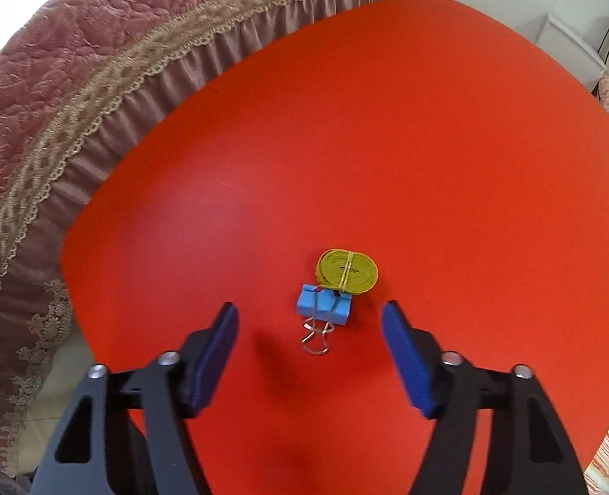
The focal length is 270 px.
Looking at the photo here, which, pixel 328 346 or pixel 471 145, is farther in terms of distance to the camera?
pixel 471 145

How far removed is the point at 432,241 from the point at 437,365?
0.273 feet

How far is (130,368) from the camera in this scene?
0.416 feet

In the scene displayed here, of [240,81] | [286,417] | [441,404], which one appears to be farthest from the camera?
[240,81]

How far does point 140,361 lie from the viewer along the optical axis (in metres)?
0.128

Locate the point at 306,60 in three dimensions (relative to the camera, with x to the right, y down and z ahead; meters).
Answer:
(0.001, -0.172, 0.200)

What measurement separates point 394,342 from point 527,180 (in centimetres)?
16.7

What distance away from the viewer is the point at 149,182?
0.555 ft

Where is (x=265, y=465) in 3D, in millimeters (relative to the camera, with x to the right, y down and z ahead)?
(-21, 117, 105)

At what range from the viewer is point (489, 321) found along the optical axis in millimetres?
118

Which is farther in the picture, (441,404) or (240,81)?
(240,81)

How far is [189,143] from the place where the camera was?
17.7 centimetres

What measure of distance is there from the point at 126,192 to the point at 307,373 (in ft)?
0.595

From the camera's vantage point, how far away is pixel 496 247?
0.429ft

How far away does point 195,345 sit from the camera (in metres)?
0.083

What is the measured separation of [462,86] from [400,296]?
203mm

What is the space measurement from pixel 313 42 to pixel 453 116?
0.159 m

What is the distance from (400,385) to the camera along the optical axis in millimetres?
114

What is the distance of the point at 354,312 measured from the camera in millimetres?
129

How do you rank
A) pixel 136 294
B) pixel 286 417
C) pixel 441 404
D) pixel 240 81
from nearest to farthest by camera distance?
pixel 441 404 < pixel 286 417 < pixel 136 294 < pixel 240 81

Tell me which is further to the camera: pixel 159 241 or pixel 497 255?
pixel 159 241

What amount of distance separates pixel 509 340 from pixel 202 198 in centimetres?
20.8

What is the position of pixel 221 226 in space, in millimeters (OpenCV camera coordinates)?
(-49, -12, 151)
